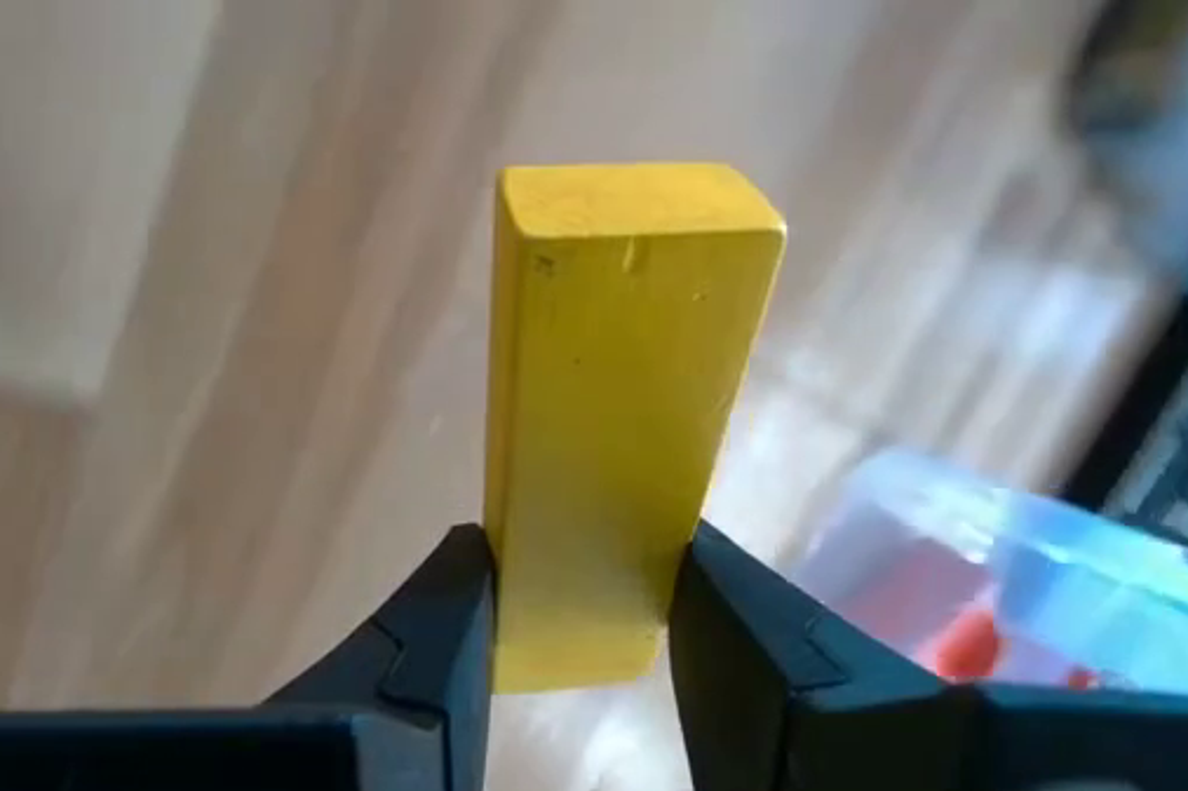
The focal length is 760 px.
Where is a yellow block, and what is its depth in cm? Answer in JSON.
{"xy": [639, 245], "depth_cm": 6.6}
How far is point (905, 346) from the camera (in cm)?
24.6
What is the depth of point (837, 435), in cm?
24.7
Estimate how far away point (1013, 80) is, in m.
0.218
